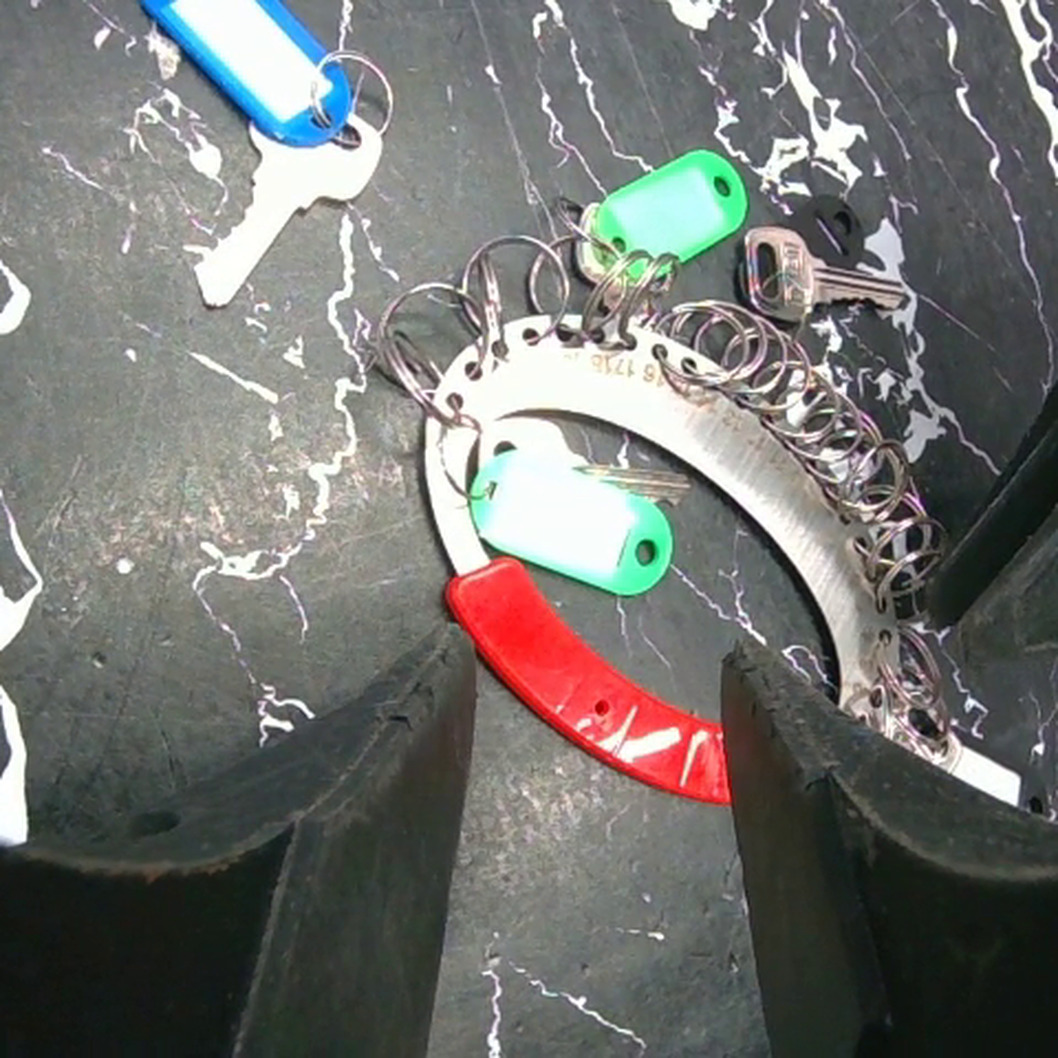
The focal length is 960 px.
Q1. The green tag near <569, 523> — how wide is it in reality? Give it in millimetres. Return JSON.
A1. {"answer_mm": 22}

Q2. Length of the green tag near <569, 523> (longest side)? Give it in millimetres. Return JSON.
A2. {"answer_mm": 48}

Q3. Measure how far the blue-headed key near <239, 56> and the green tag near <569, 523> are from each other. Give it in millimetres. Return JSON.
A3. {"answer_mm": 115}

